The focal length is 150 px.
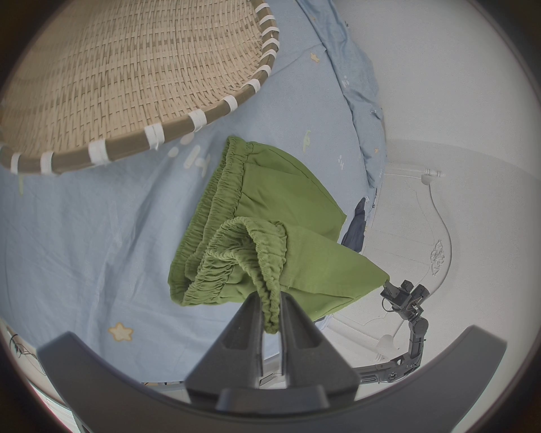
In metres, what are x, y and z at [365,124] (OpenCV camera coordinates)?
(0.382, -0.368, 0.458)

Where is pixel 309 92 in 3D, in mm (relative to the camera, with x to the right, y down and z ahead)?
(83, -264, 245)

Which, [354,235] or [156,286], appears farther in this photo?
[354,235]

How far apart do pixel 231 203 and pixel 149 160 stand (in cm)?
9.6

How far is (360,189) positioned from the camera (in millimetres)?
632

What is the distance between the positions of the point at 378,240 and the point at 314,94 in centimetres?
100.8

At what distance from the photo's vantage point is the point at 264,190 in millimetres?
192

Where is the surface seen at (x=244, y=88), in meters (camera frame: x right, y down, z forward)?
(-0.018, -0.090, 0.081)

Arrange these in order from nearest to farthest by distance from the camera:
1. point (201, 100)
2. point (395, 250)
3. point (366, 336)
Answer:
point (201, 100)
point (366, 336)
point (395, 250)

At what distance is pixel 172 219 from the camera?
5.40 inches

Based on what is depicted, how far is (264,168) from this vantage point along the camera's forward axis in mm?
198

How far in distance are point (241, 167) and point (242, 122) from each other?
0.062 metres

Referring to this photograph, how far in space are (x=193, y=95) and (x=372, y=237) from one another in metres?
1.174

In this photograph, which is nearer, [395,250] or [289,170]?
[289,170]

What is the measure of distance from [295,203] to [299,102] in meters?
0.197

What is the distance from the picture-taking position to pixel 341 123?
37.4cm

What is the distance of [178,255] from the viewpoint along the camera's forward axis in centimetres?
14.4

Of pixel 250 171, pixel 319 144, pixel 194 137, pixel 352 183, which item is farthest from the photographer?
pixel 352 183

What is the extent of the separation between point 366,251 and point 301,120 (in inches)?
39.11

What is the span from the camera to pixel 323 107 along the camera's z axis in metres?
0.291

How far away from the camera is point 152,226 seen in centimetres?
12.3

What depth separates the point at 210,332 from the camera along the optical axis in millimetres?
200

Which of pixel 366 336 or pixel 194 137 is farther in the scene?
pixel 366 336
